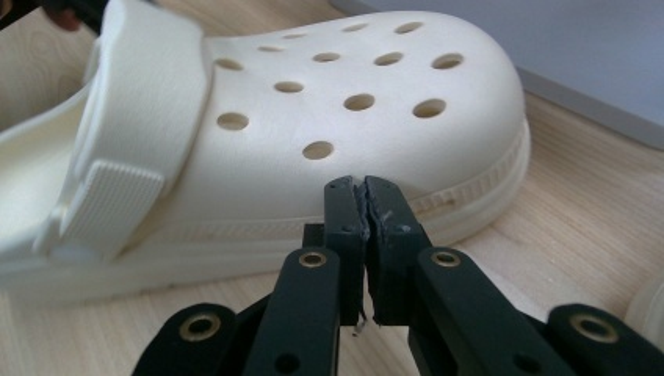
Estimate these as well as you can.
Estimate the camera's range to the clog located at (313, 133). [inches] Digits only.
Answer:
4.4
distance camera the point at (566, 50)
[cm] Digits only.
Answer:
17.0
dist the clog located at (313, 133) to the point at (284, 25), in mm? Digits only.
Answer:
169
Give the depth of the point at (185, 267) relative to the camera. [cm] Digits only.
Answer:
14.3
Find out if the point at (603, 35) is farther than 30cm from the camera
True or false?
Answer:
false
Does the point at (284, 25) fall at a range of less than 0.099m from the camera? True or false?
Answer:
false
